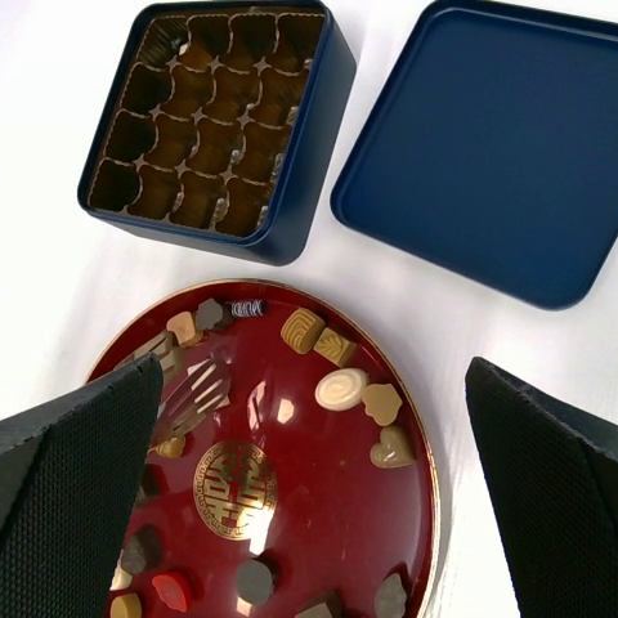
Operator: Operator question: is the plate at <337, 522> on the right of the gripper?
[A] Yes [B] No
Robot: A
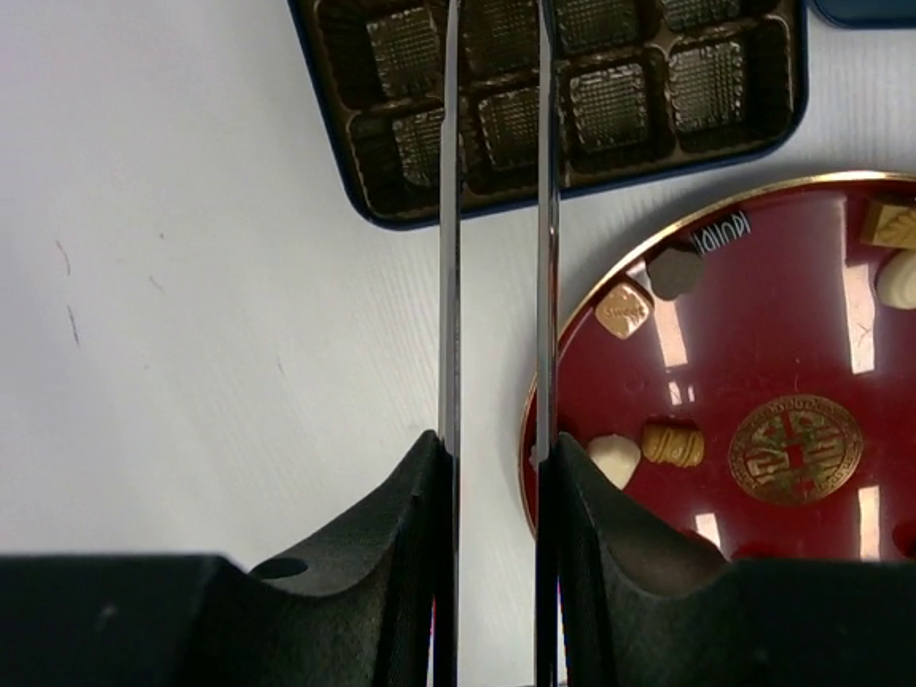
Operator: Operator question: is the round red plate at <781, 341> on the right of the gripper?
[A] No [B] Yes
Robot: B
